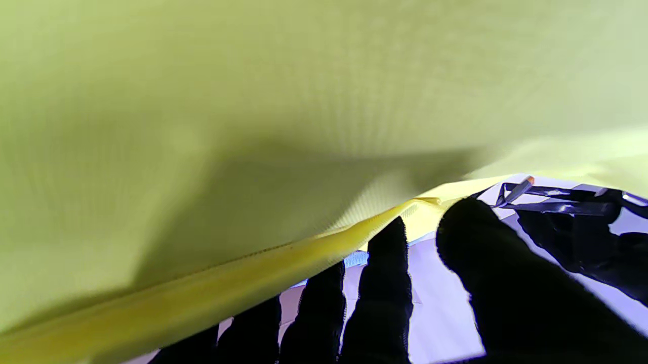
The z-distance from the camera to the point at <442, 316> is 26.6 inches.
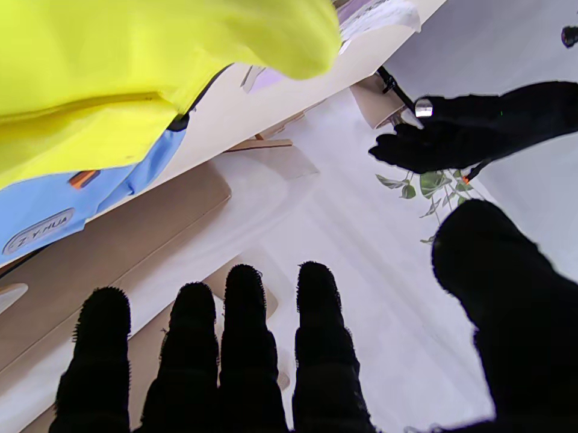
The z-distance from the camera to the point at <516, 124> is 12.0 inches.
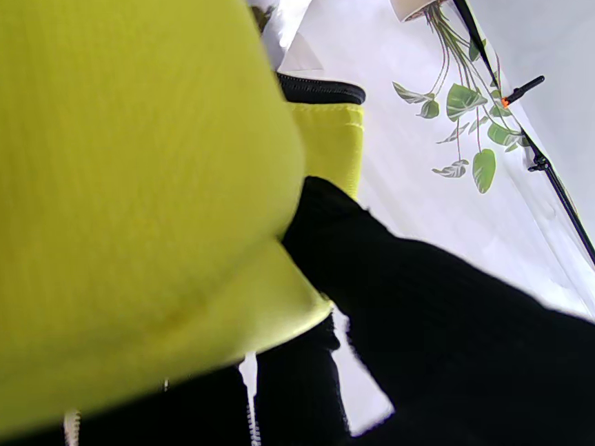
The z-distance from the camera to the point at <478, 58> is 37.8 inches.
